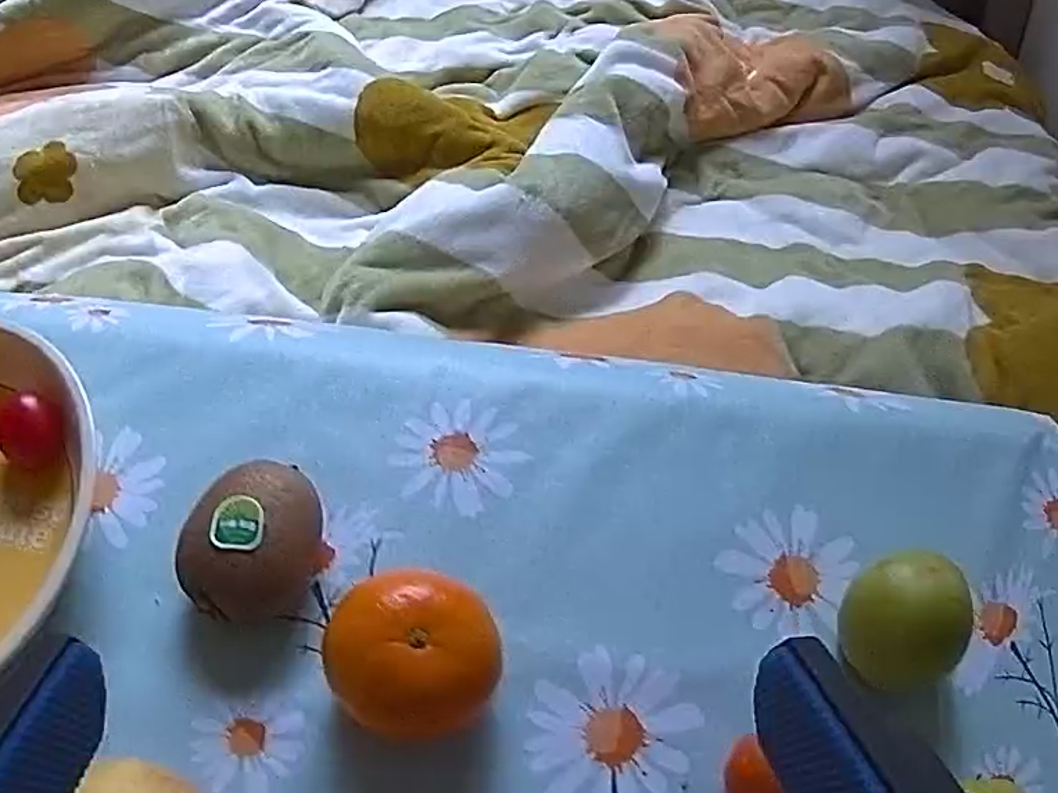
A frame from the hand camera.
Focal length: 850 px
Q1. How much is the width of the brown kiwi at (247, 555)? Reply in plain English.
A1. It's about 51 mm across.

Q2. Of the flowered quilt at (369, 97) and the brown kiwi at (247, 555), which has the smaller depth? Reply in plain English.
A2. Looks like the brown kiwi.

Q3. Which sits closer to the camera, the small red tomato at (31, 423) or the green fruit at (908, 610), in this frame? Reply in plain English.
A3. The green fruit.

